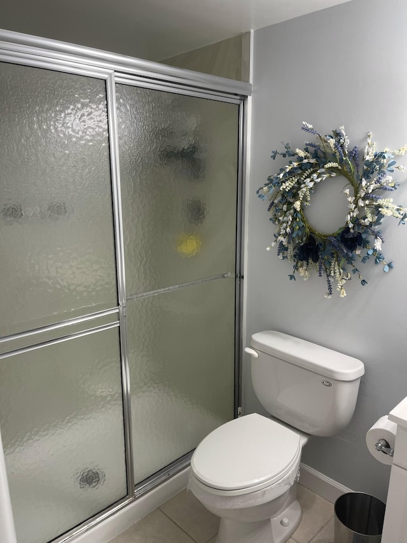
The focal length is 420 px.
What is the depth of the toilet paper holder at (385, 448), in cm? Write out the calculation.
Opposite edges: (375, 444), (393, 452)
Actual span ≈ 6.5 cm
Span in the image = √((393 − 375)² + (452 − 444)²) = 20 px
Depth = focal length × actual span ÷ span in the image = 420 × 6.5 ÷ 20 = 136.5 cm
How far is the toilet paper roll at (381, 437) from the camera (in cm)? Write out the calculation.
Opposite edges: (386, 415), (380, 462)
Actual span ≈ 15.4 cm
Span in the image = √((386 − 380)² + (462 − 415)²) = 47 px
Depth = focal length × actual span ÷ span in the image = 420 × 15.4 ÷ 47 = 137.6 cm
